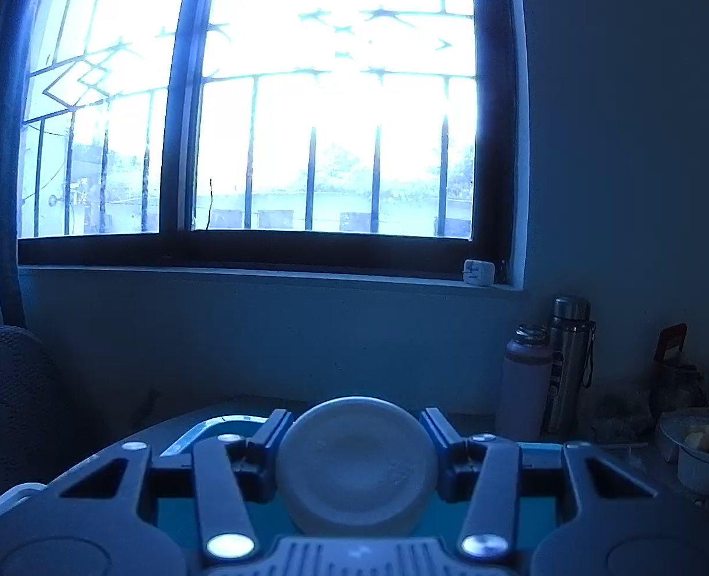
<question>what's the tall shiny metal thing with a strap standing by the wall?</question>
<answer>it looks like a stainless steel thermos flask.</answer>
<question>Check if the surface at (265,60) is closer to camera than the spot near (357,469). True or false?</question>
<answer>false</answer>
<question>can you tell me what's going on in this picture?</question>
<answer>a gripper is holding a round, pale object over a blue tray on a table, with a bright barred window behind and some bottles and a bowl off to the right.</answer>
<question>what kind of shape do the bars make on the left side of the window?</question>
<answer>they make a diamond-like pattern among the straight bars.</answer>
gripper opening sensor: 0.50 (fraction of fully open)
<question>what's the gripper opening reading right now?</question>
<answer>it's reading 0.50 of fully open.</answer>
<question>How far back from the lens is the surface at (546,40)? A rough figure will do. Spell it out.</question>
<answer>sixty-two centimetres</answer>
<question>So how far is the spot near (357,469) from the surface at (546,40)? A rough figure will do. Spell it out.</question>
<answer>seventy-eight centimetres</answer>
